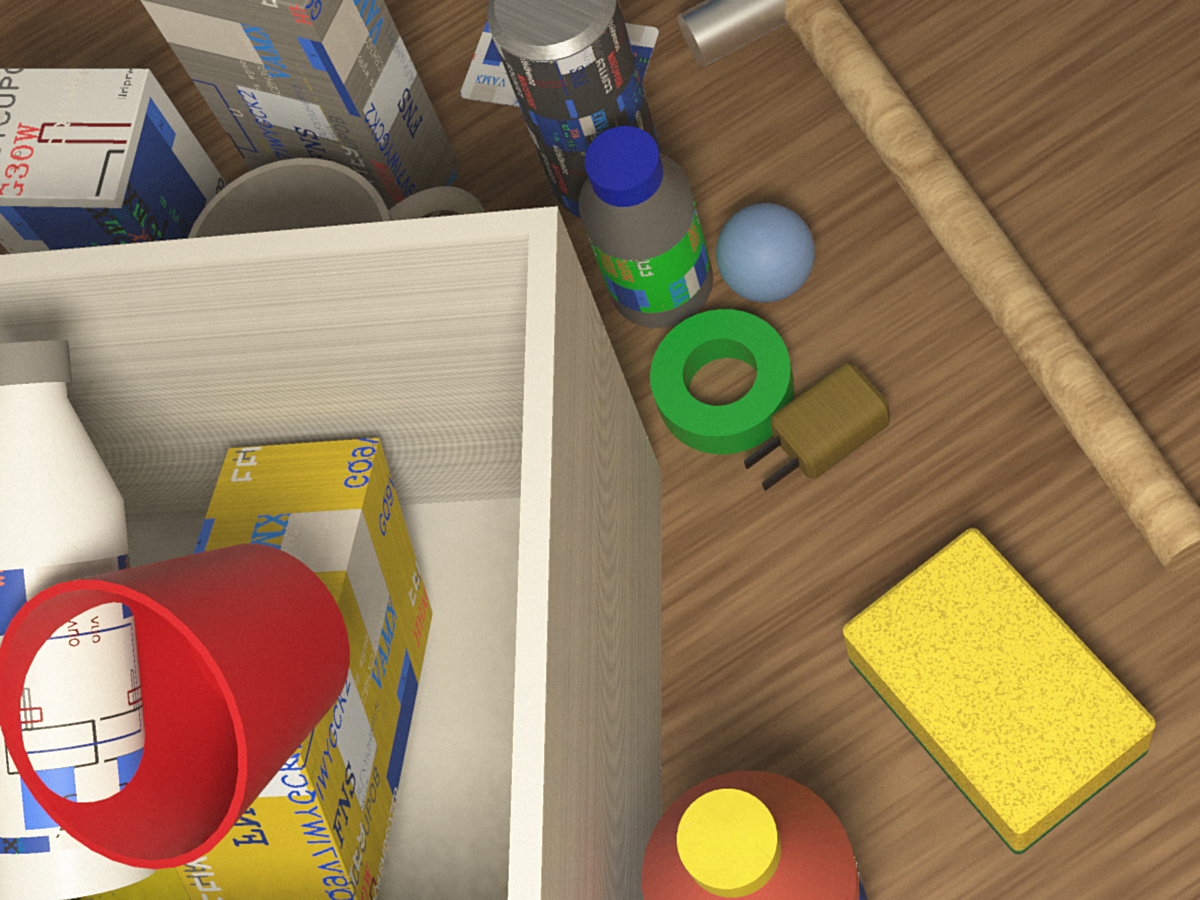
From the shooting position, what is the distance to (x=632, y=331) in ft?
2.810

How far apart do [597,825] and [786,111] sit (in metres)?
0.390

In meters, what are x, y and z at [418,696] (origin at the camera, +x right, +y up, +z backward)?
(-0.075, -0.102, -0.802)

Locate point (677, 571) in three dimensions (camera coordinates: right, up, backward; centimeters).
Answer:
(3.2, -5.1, -80.6)

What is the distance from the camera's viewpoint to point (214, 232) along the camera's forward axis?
32.28 inches

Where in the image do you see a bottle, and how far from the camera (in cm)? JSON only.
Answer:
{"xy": [750, 844], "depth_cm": 57.3}

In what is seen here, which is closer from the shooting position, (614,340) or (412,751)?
(412,751)

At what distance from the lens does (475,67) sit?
930 mm

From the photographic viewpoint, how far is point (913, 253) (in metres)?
0.846

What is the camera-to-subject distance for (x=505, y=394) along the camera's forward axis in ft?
2.417

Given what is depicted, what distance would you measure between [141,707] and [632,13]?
0.454m

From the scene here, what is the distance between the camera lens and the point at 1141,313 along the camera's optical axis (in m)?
0.815

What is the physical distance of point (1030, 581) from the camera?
0.777 metres

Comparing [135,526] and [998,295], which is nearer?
[998,295]

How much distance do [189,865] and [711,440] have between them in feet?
0.910

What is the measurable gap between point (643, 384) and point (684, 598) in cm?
10.2

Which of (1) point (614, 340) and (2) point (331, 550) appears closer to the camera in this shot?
(2) point (331, 550)

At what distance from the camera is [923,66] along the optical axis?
885 millimetres
